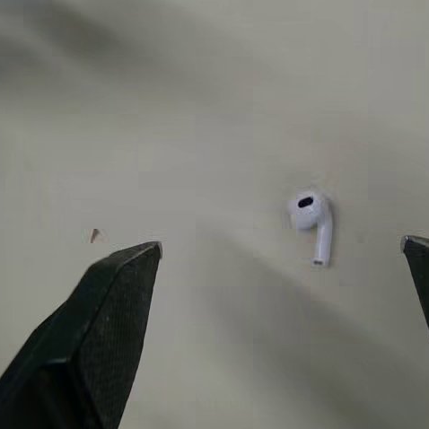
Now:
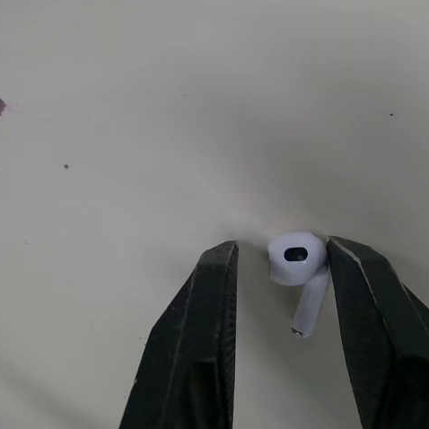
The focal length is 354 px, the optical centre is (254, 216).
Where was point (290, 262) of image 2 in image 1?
moved
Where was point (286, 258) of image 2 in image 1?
moved
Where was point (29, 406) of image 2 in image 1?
out of view
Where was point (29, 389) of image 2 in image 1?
out of view
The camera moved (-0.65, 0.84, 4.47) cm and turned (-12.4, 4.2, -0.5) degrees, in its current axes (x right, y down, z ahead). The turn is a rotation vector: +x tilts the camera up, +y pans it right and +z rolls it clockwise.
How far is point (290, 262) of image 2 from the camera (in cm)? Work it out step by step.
Match in image 1: it moved, so can't triangulate
Depth by eye ≈ 10.4 cm
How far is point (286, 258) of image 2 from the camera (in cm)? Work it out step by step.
Match in image 1: it moved, so can't triangulate
Depth by eye ≈ 10.5 cm
